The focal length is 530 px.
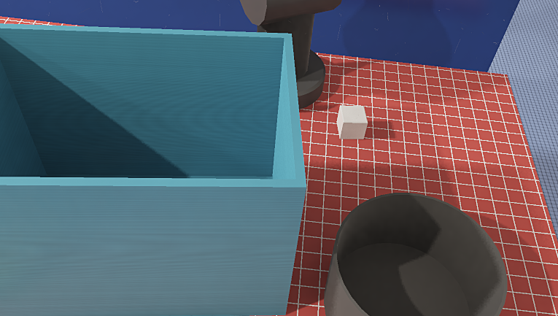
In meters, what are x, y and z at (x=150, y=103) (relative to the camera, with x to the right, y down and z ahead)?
(-0.142, -0.061, 0.594)

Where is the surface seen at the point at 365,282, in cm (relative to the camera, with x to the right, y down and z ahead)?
(9.8, 14.1, 60.0)

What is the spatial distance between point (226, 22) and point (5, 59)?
497 mm

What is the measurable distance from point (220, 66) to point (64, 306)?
289 millimetres

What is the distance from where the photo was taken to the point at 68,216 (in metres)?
0.42

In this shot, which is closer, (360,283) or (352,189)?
(360,283)

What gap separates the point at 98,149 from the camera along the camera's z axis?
0.65 m

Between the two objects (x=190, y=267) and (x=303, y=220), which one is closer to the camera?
(x=190, y=267)

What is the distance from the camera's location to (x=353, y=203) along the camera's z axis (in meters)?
0.68

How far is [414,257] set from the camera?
0.63 meters

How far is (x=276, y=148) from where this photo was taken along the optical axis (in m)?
0.62

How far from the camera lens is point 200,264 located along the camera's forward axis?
48.6cm

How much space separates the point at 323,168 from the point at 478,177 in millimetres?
213

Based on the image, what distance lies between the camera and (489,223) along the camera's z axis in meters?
0.67

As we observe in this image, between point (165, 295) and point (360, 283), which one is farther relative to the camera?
point (360, 283)

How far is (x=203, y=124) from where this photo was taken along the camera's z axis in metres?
0.62

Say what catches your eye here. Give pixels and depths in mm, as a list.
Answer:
- cube (351, 122): 731 mm

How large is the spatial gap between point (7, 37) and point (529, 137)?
1.87 meters
